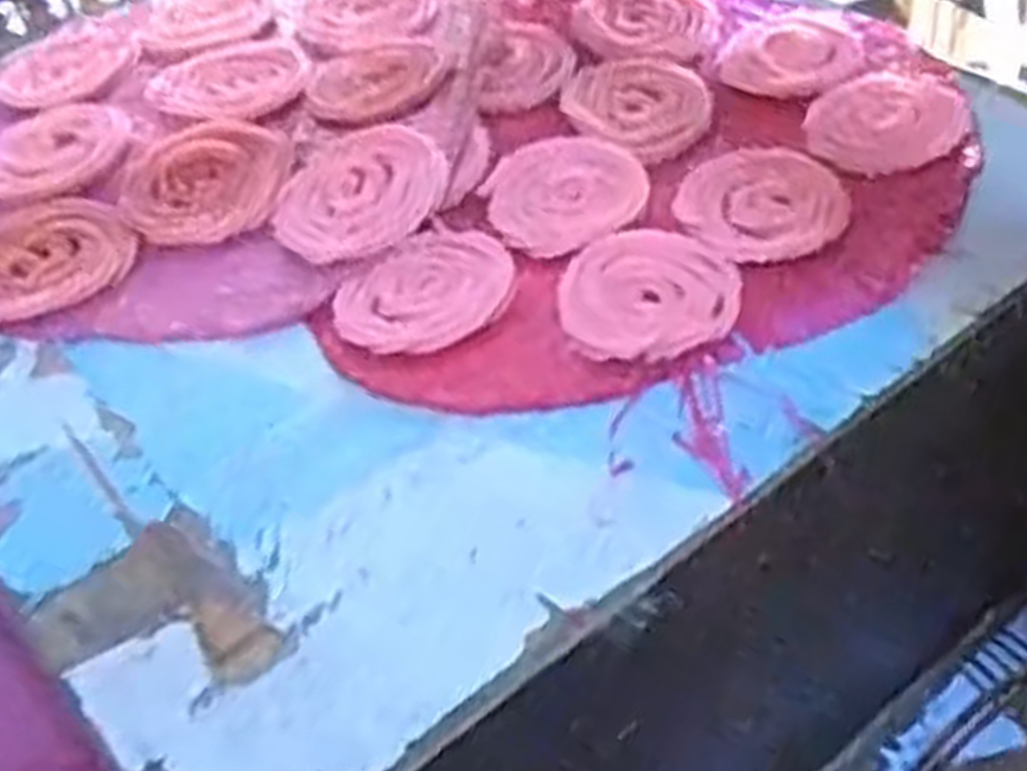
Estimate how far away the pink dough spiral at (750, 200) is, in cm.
63.8
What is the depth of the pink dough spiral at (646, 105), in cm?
70.8
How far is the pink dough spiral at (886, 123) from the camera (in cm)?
68.0
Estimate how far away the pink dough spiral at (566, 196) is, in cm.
65.6
